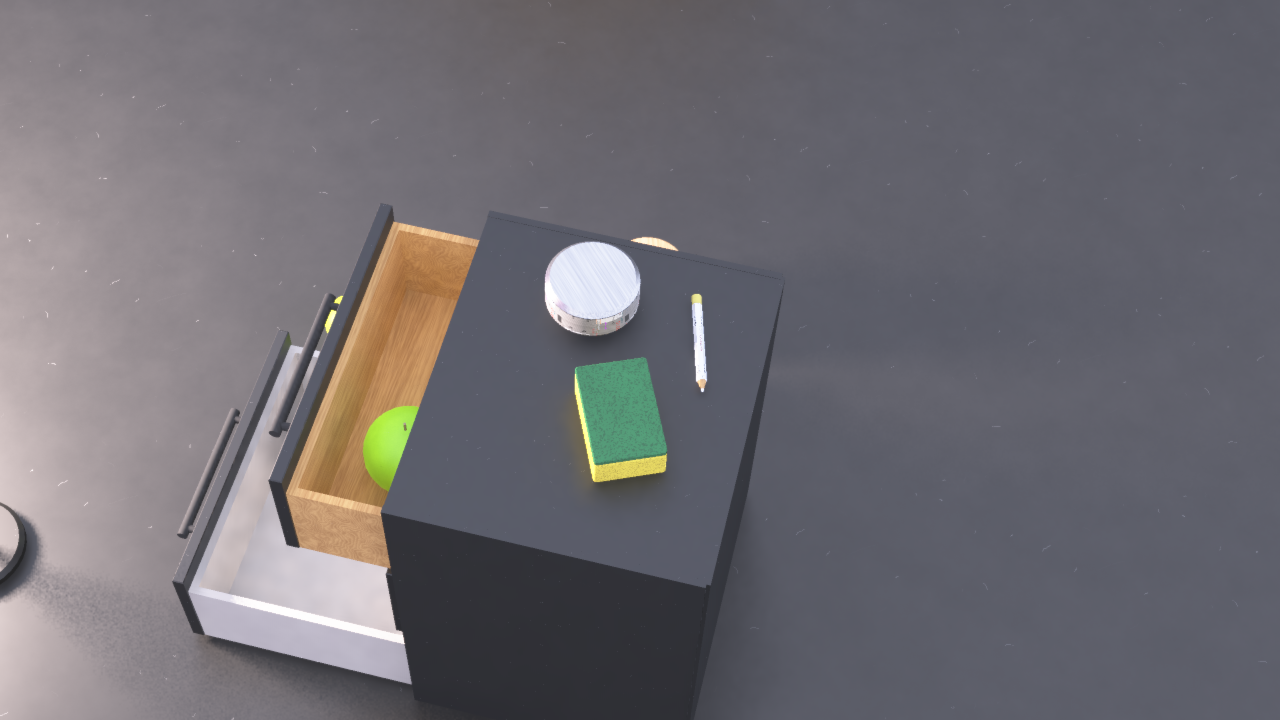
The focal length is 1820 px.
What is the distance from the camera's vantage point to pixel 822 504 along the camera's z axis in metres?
2.010

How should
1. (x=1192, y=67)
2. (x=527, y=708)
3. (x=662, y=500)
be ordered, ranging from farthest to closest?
1. (x=1192, y=67)
2. (x=527, y=708)
3. (x=662, y=500)

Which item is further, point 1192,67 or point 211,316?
point 1192,67

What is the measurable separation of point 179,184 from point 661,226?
1.932 feet

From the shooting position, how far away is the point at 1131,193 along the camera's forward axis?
89.04 inches

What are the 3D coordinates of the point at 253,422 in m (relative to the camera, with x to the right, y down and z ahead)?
(-0.403, 0.065, 1.899)

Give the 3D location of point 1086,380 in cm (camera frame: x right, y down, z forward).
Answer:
(51.7, 2.4, 211.0)

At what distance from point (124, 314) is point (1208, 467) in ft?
4.106

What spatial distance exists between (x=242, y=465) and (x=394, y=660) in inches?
10.26

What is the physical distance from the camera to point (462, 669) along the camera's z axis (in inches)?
69.73

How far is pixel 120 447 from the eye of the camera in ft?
6.622

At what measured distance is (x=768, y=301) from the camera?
5.435ft

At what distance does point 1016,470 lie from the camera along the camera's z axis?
2.042m

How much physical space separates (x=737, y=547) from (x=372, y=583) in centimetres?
39.3

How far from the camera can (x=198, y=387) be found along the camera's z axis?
2064mm

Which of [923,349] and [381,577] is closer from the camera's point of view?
[381,577]

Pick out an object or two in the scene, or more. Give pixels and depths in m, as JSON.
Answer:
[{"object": "can", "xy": [592, 288], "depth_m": 1.615}]

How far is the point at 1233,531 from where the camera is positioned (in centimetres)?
200.9
